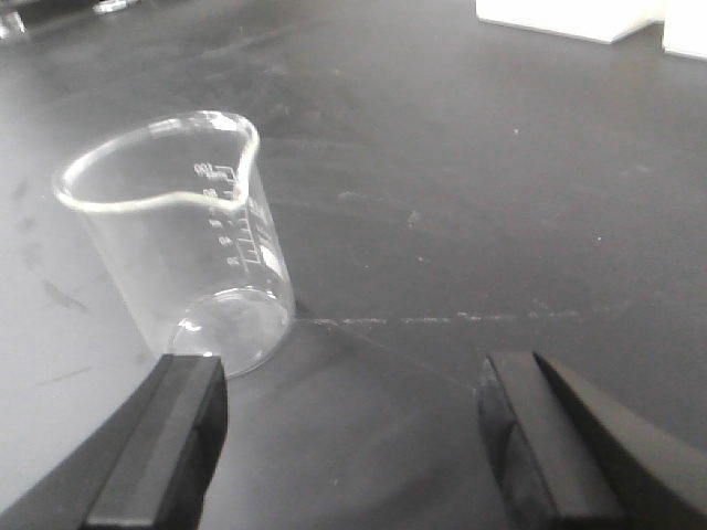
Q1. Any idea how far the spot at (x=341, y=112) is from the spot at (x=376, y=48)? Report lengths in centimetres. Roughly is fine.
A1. 12cm

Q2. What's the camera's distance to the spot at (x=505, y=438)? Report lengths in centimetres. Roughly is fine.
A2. 9cm

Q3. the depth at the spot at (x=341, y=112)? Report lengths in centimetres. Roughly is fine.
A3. 36cm

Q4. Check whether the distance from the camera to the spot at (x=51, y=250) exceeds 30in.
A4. no

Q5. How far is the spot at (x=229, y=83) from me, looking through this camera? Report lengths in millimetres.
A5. 433mm

